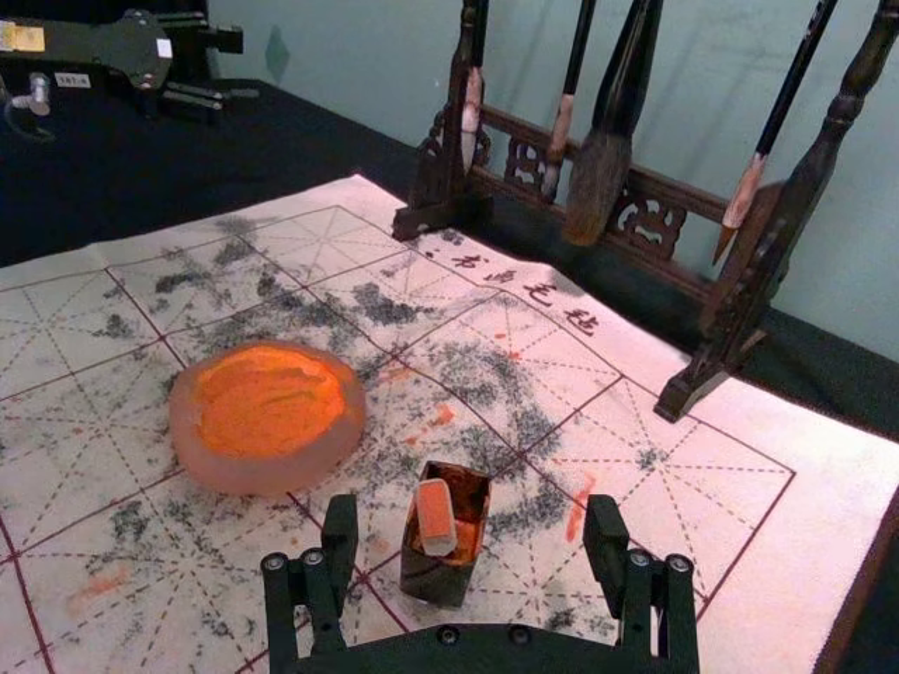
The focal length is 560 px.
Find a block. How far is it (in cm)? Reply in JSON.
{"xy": [437, 524], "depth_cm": 17.3}
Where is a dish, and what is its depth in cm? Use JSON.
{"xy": [254, 473], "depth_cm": 24.3}
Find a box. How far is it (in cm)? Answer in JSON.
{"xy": [447, 579], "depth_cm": 19.5}
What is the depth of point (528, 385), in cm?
31.5
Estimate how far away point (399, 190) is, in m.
0.532
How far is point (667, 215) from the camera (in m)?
0.325
